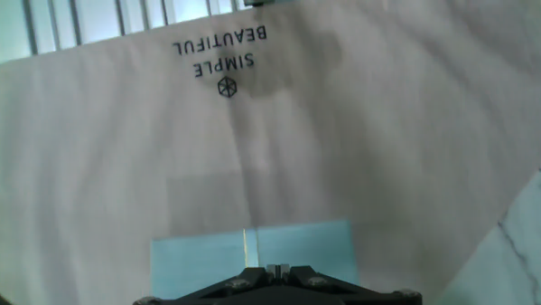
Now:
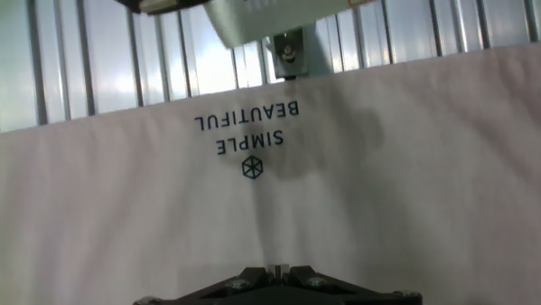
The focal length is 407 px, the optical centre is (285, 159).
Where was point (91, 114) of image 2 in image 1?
[78, 42]
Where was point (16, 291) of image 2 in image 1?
[20, 206]
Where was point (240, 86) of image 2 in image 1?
[212, 13]
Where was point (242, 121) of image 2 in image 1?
[216, 45]
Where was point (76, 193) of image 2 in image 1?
[69, 116]
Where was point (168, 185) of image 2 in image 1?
[152, 106]
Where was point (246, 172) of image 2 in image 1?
[221, 91]
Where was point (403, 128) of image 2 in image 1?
[359, 48]
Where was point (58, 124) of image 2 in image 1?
[48, 54]
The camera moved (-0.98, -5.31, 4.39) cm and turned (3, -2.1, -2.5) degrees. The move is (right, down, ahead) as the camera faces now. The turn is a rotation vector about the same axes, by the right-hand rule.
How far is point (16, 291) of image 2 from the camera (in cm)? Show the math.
Match in image 1: (20, 206)
Lens distortion: small
With the camera's turn undone = (20, 206) rotated by (-3, 2.1, 2.5) degrees = (37, 215)
Shift in y = 215 − 291 = -76 px
Pixels from centre = 215 − 159 = 56 px
Depth = (focal length × move down − pixels from centre × move ahead) ÷ shift = (407 × (-5.31) − 56 × 4.39) ÷ (-76) = (-2161.17 − 245.84) ÷ (-76) = -2407.01 ÷ (-76) = 31.7 cm
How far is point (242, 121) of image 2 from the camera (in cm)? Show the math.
Match in image 1: (216, 45)
Lens distortion: small
With the camera's turn undone = (216, 45) rotated by (-3, 2.1, 2.5) degrees = (237, 66)
Shift in y = 66 − 121 = -55 px
Pixels from centre = 66 − 159 = -93 px
Depth = (focal length × move down − pixels from centre × move ahead) ÷ shift = (407 × (-5.31) − (-93) × 4.39) ÷ (-55) = (-2161.17 − (-408.27)) ÷ (-55) = -1752.9 ÷ (-55) = 31.9 cm
